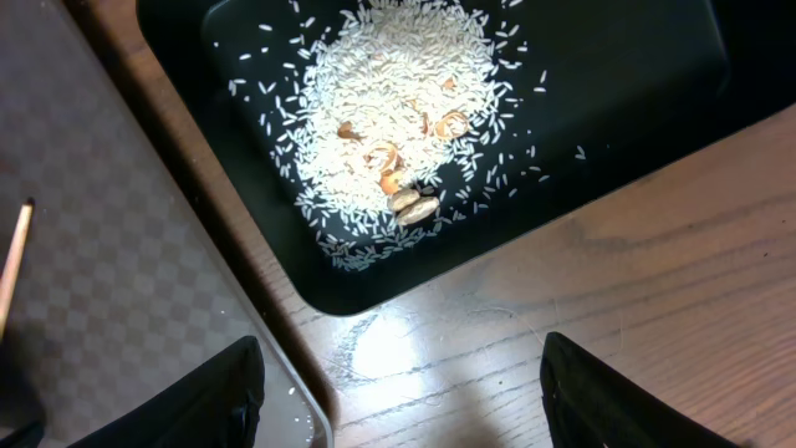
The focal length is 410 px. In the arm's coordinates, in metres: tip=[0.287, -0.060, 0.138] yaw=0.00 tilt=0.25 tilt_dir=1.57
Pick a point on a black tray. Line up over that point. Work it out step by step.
Black tray: pixel (669, 69)
Going straight down, the gripper lands at: (394, 235)
Error right in the picture ≈ 0.149 m
Error up in the picture ≈ 0.095 m
Picture right, in the arm's axes = (cos(yaw), sin(yaw)) = (cos(0.00), sin(0.00)) = (1.000, 0.000)
Picture up, in the arm's axes = (-sin(yaw), cos(yaw)) = (0.000, 1.000)
Move = error right × picture right + error up × picture up = 0.149 × (1.000, 0.000) + 0.095 × (0.000, 1.000) = (0.149, 0.095) m
New position = tip + move = (0.287, -0.060) + (0.149, 0.095) = (0.436, 0.035) m
Distance to move = √(0.149² + 0.095²) = 0.177 m
Lined up to begin with (within 0.02 m)? 0.177 ≥ 0.02, so no
